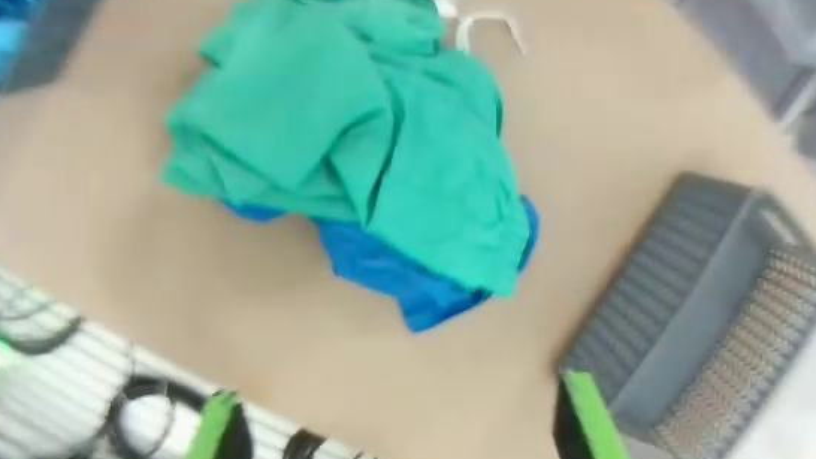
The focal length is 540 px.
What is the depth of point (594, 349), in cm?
54.8
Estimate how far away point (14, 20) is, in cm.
27.5
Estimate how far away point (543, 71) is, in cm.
48.1
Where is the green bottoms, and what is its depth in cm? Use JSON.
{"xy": [357, 148], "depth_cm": 37.8}
